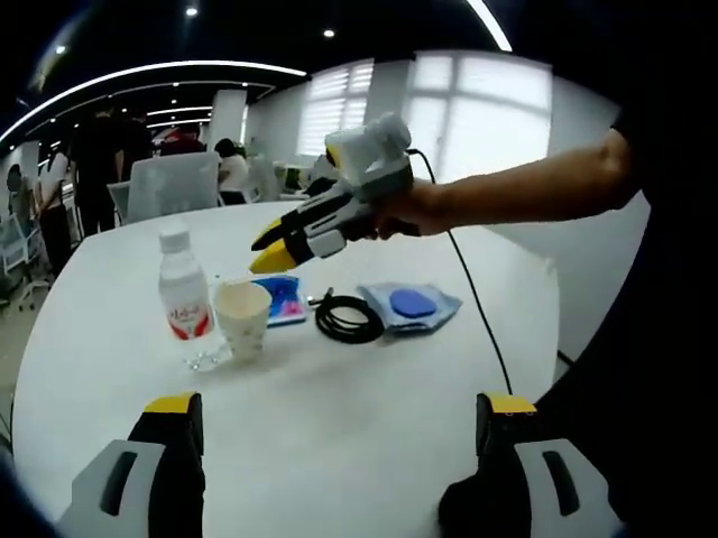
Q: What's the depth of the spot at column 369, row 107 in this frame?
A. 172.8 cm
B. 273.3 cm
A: B
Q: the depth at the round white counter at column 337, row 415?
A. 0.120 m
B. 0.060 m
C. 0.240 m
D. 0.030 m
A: C
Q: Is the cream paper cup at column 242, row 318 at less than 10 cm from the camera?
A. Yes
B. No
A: B
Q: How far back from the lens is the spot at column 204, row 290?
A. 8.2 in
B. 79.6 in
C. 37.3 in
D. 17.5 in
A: A
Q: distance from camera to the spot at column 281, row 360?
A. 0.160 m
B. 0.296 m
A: B
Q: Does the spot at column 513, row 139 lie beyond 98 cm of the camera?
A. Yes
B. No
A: A
